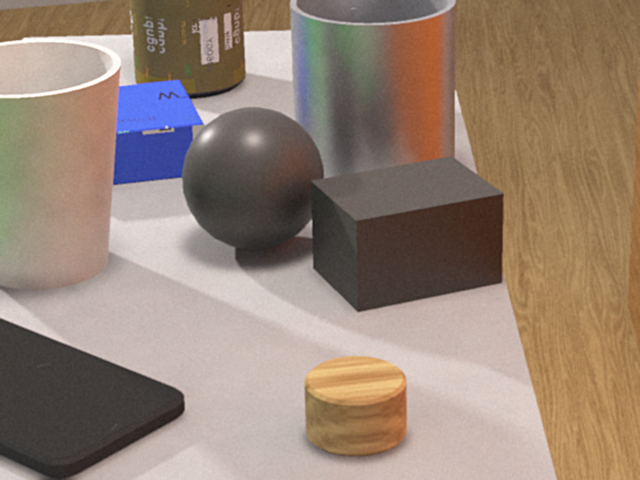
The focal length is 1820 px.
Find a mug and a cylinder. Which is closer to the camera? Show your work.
Mug: at (374, 80), depth: about 87.4 cm
Cylinder: at (355, 406), depth: about 66.9 cm
Comparison: 66.9 < 87.4
Answer: cylinder
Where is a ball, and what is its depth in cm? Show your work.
Pixel: (251, 177)
Endpoints: (231, 245), (270, 110)
Size in pixels = sqrt((270 - 231)^2 + (245 - 110)^2) = 141 px
Physical size: about 6.5 cm
Depth = focal length * physical size / size in pixels = 1820 * 6.5 / 141 = 83.9 cm
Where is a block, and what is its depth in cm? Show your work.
Pixel: (407, 232)
Endpoints: (313, 250), (502, 217)
Size in pixels = sqrt((502 - 313)^2 + (250 - 217)^2) = 192 px
Physical size: about 8.8 cm
Depth = focal length * physical size / size in pixels = 1820 * 8.8 / 192 = 83.4 cm
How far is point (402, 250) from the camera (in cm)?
79.0
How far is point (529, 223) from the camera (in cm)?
303.2
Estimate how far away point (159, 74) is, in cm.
105.5
